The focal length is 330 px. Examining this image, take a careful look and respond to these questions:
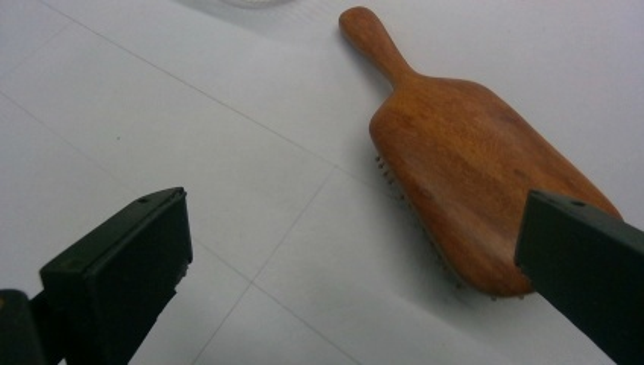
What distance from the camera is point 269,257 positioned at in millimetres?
206

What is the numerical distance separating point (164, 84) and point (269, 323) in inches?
8.19

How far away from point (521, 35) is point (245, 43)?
22.5 cm

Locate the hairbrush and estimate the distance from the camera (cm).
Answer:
(456, 160), 16.8 cm

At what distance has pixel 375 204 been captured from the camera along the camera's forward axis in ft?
0.700

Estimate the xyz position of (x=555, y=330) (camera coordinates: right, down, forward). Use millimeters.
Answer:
(125, 80, 175)

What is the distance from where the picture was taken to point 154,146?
248mm

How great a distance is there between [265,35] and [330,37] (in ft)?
0.187

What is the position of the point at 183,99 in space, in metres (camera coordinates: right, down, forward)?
(-0.111, -0.066, 0.264)

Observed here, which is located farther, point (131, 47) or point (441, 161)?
point (131, 47)

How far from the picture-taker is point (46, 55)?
11.86 inches

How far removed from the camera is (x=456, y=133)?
0.177m

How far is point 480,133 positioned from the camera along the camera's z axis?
0.573 ft

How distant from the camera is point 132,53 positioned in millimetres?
292

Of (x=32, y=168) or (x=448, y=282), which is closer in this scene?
(x=448, y=282)

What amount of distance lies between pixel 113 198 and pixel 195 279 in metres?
0.090

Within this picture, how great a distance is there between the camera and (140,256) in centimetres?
6.9

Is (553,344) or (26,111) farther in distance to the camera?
(26,111)
